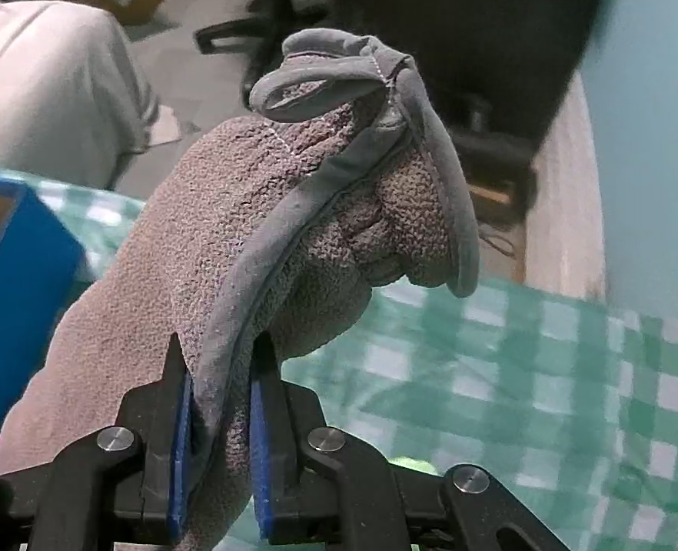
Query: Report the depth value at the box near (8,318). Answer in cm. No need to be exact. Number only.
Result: 29
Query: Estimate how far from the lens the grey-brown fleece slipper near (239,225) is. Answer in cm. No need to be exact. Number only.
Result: 10
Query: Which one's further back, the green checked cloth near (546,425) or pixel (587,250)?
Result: pixel (587,250)
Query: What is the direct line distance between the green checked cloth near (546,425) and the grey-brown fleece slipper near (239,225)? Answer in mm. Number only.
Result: 330
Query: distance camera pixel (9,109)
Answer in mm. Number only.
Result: 811
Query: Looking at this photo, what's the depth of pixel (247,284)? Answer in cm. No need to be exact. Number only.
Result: 9
